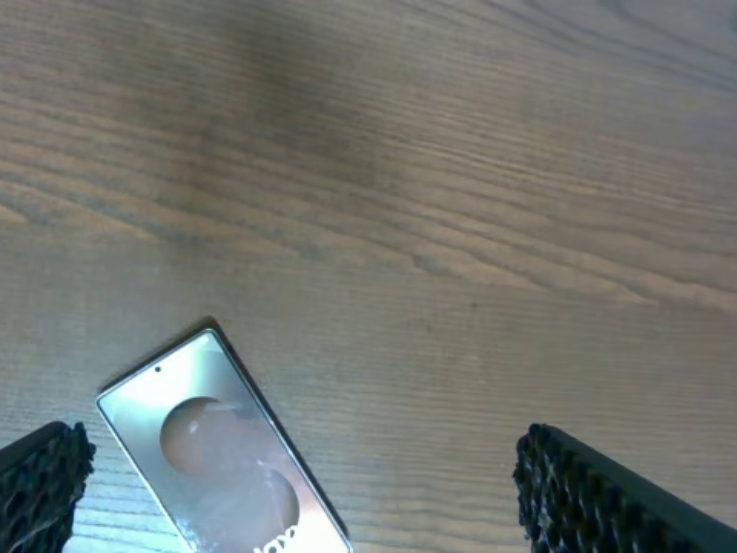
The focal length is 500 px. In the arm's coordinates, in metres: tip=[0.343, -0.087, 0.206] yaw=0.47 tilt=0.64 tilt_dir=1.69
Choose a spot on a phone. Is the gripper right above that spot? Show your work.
Phone: pixel (186, 413)
Spot straight below the gripper: (215, 381)
Offset right in the picture ≈ -0.016 m
Offset up in the picture ≈ -0.018 m
Picture right, in the arm's axes = (cos(yaw), sin(yaw)) = (cos(0.47), sin(0.47)) = (0.892, 0.453)
Picture up, in the arm's axes = (-sin(yaw), cos(yaw)) = (-0.453, 0.892)
Move = offset right × picture right + offset up × picture up = -0.016 × (0.892, 0.453) + (-0.018) × (-0.453, 0.892) = (-0.006, -0.023) m
New position = tip + move = (0.343, -0.087) + (-0.006, -0.023) = (0.337, -0.110) m
Distance to move = √((-0.006)² + (-0.023)²) = 0.024 m
Lined up (within 0.02 m)? 0.024 ≥ 0.02, so no
